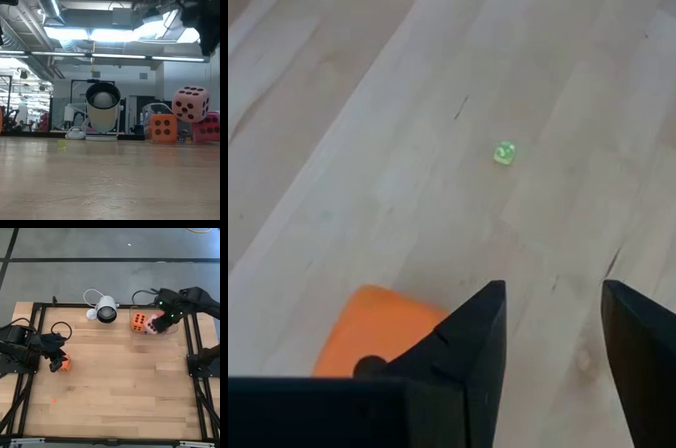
**Question:** Tell the distance of the fingers tips to the die at x=504, y=153.
**Answer:** 8.6 inches

